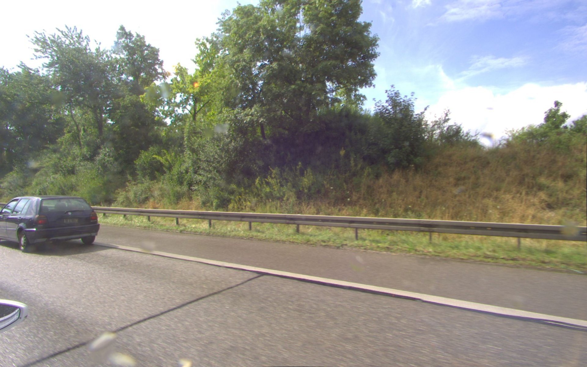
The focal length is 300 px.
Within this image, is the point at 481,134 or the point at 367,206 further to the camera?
the point at 481,134

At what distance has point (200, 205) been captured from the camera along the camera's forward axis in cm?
1654

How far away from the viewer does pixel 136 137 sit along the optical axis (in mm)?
25444

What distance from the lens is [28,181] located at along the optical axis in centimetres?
3373

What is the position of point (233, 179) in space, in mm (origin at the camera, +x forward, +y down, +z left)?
(16557, -506, 3358)

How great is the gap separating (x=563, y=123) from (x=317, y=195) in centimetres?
1254

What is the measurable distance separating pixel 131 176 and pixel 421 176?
1816 centimetres

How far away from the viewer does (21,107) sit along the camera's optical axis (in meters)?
38.6

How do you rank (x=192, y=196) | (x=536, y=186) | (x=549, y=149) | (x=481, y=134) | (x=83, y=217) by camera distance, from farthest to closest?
(x=192, y=196)
(x=481, y=134)
(x=549, y=149)
(x=536, y=186)
(x=83, y=217)

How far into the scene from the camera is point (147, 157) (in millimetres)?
21374

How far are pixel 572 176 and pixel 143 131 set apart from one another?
85.8 feet

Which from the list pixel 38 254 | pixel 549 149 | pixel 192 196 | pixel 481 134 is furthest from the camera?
pixel 192 196

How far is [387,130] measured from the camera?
13.6 m

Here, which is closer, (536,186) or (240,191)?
(536,186)

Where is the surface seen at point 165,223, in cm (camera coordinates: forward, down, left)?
(1321, 146, 565)

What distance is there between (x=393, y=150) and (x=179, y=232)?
388 inches

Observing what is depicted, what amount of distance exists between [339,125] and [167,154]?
1278 centimetres

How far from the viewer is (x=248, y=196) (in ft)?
50.1

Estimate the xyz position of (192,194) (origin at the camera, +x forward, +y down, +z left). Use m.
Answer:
(18.29, 0.33, 6.21)

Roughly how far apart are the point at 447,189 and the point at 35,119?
5615cm

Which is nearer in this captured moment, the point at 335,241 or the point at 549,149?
the point at 335,241

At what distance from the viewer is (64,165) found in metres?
29.5

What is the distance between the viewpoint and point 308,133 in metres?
15.3
